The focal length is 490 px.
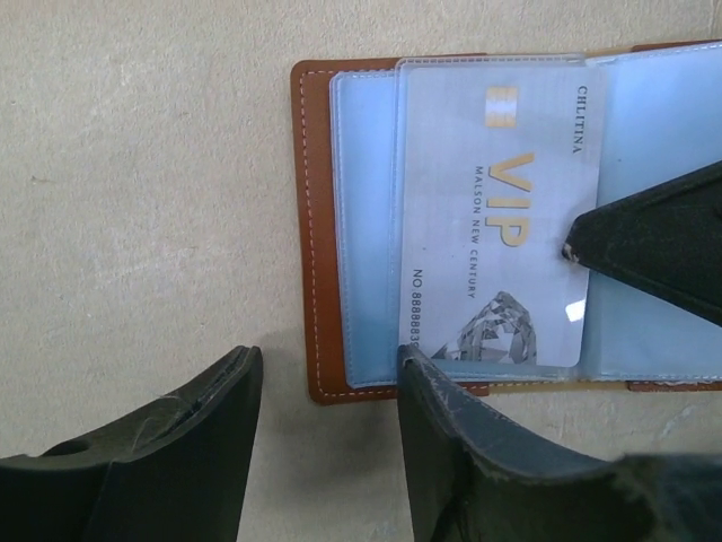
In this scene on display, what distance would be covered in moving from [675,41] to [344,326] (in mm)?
134

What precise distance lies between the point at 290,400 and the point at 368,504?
44 mm

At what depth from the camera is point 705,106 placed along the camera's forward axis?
0.450 feet

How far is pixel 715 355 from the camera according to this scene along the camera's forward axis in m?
0.150

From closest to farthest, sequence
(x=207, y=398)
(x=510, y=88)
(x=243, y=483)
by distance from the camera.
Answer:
(x=207, y=398), (x=243, y=483), (x=510, y=88)

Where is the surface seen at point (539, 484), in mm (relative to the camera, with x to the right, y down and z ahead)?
(16, 19, 43)

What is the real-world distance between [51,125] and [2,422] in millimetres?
98

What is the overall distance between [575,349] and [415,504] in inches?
3.03

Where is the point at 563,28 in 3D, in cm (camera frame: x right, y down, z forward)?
(6.2, -7.4, 14.8)

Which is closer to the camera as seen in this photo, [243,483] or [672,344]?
[243,483]

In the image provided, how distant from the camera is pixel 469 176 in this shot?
0.470 feet

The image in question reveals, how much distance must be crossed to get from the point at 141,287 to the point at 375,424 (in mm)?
87

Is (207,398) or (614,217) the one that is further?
(614,217)

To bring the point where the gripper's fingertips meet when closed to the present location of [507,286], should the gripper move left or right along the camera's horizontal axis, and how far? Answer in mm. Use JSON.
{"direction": "right", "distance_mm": 54}

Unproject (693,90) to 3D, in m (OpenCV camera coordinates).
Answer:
(0.093, -0.050, 0.137)

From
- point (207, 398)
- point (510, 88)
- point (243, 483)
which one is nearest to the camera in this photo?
point (207, 398)

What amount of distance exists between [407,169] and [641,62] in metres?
0.072

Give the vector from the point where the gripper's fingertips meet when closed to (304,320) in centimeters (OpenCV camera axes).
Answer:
(-0.8, -1.1, 0.7)

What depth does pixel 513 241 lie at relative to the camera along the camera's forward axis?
145mm

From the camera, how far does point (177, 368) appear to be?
155mm

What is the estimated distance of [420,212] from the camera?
0.475 ft

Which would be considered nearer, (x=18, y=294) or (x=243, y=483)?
(x=243, y=483)

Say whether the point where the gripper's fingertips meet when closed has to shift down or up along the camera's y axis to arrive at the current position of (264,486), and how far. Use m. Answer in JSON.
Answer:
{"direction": "down", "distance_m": 0.045}

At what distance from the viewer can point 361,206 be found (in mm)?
145

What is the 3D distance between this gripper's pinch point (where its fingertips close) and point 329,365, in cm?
0.8

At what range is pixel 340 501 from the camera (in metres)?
0.161

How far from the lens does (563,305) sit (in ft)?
0.485
